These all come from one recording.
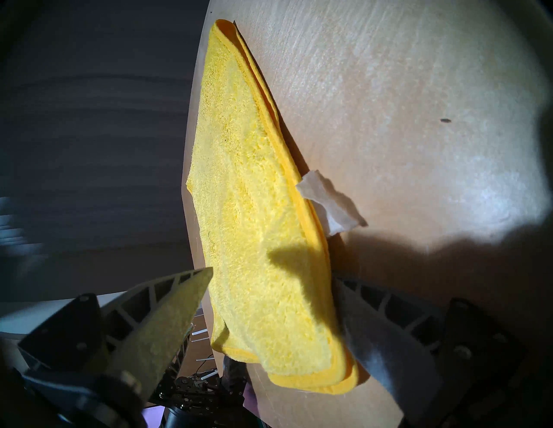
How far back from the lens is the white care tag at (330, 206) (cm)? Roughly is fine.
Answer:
Around 10 cm.
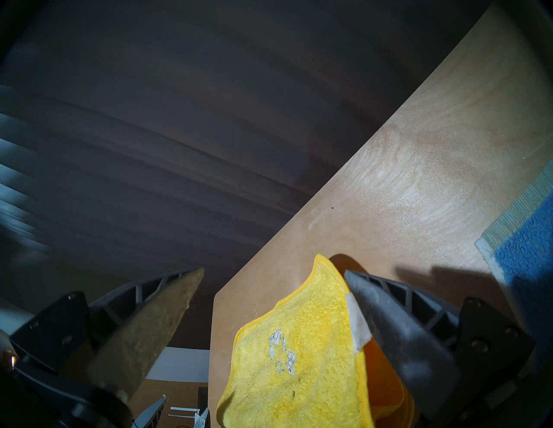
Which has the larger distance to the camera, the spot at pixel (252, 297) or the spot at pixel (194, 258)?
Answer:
The spot at pixel (194, 258).
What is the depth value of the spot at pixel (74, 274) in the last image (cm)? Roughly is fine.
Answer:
Around 166 cm.
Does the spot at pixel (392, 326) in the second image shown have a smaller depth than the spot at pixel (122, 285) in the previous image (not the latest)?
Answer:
Yes.
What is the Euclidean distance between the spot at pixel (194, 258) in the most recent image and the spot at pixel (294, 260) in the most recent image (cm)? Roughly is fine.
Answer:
Around 140 cm.
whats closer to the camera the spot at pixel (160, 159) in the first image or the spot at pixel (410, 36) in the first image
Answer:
The spot at pixel (410, 36) in the first image.
